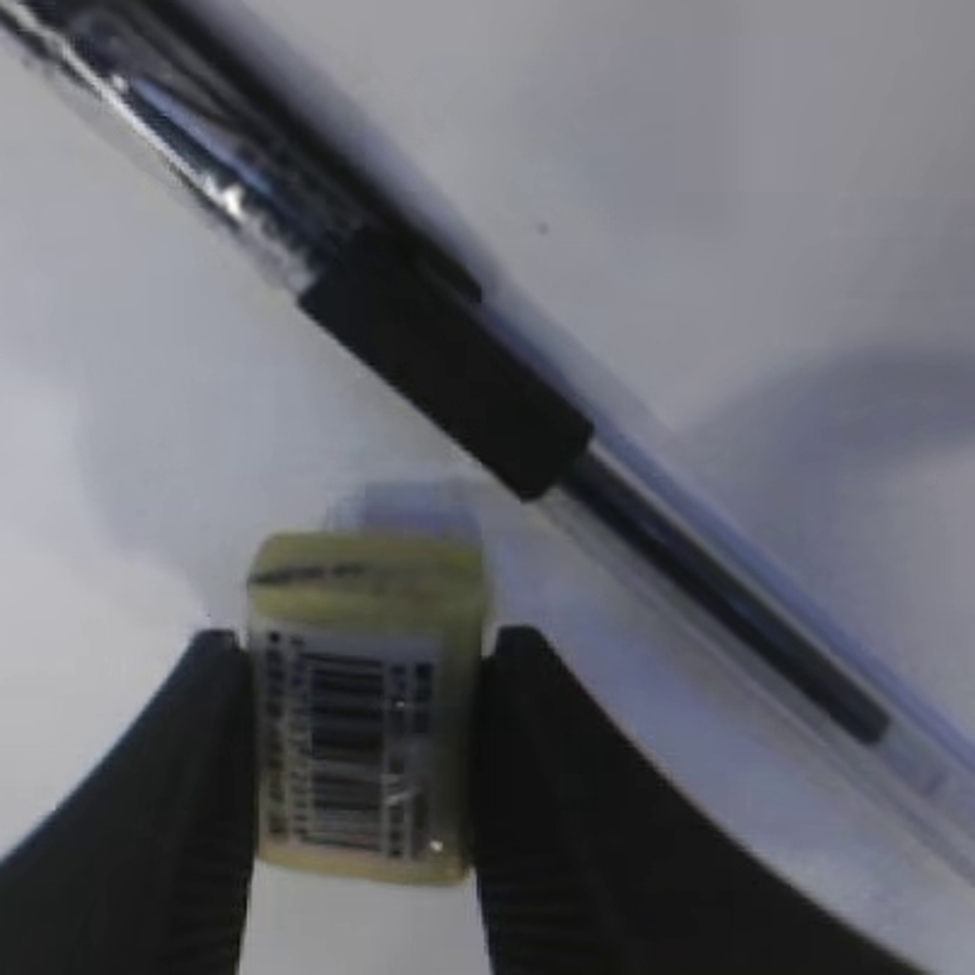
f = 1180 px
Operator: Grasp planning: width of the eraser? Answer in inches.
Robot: approximately 0.8in
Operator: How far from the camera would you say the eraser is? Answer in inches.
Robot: approximately 4.2in
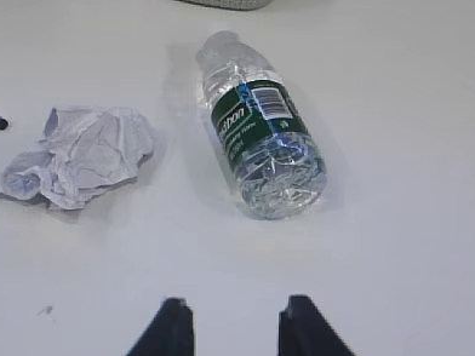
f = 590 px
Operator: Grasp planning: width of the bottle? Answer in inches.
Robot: approximately 2.4in
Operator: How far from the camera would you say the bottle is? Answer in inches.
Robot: approximately 15.6in
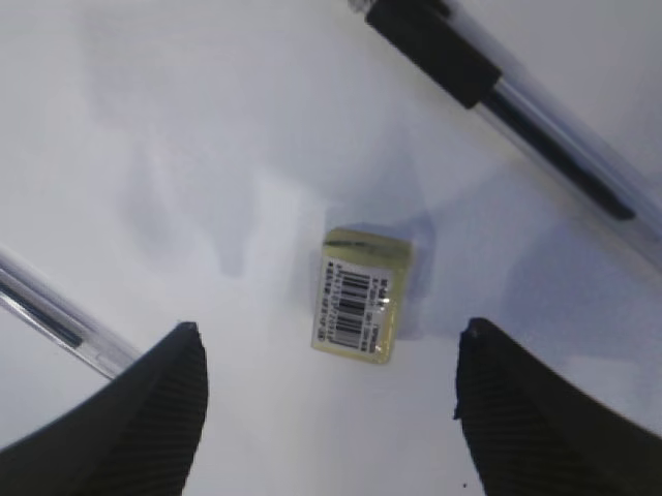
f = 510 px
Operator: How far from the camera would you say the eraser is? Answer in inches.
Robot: approximately 5.1in
